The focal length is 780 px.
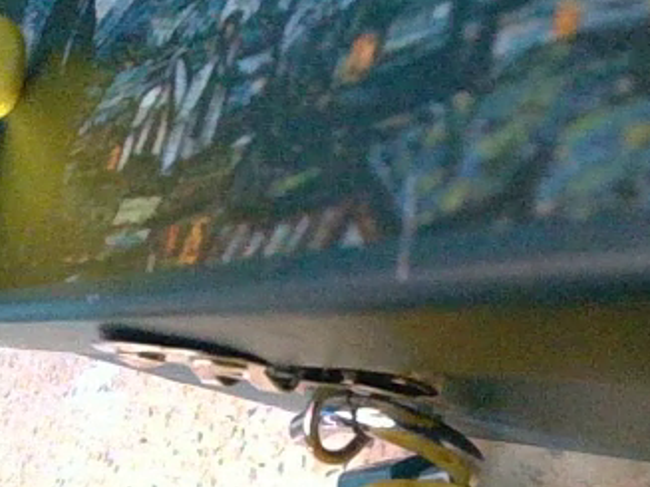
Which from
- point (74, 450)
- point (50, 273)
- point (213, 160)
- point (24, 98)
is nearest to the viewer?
point (213, 160)

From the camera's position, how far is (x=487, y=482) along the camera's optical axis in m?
0.121

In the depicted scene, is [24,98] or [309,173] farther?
[24,98]

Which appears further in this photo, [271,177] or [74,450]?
[74,450]

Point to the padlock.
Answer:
(346,428)

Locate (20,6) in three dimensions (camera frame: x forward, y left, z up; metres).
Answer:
(0.653, 0.245, 0.192)

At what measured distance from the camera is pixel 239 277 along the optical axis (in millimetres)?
50

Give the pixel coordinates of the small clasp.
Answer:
(187, 354)

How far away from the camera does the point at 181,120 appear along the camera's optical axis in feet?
0.221

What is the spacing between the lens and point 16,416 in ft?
1.016

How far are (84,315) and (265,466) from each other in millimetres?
106

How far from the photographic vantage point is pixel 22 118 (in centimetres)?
11.8

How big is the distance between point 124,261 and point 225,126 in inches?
0.59

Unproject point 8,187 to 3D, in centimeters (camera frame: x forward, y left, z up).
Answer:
(10.8, 4.2, 0.7)

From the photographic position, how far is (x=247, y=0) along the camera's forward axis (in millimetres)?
66

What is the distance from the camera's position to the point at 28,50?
138 millimetres

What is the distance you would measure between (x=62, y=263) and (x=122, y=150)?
0.013m

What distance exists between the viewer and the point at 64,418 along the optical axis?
270 millimetres
